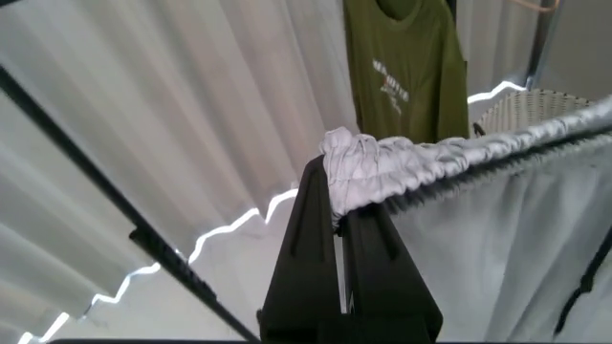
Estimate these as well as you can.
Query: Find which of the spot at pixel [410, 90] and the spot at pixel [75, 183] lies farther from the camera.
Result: spot at pixel [75, 183]
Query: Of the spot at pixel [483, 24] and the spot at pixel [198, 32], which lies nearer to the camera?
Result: spot at pixel [198, 32]
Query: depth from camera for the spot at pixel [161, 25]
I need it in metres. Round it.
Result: 0.96
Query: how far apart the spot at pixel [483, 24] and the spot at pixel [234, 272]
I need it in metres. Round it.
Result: 1.58
